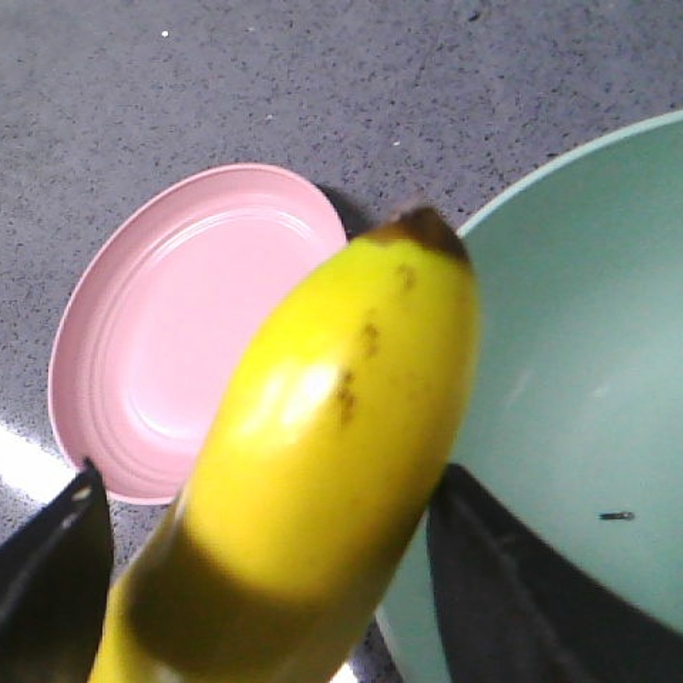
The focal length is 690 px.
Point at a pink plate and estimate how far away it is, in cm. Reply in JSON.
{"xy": [165, 309], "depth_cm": 42.3}
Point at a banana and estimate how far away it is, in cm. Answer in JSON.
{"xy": [258, 582], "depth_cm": 9.7}
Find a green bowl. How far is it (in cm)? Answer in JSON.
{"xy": [586, 426], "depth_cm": 25.5}
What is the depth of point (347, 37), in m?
0.453
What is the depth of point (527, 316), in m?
0.247
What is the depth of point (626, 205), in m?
0.223
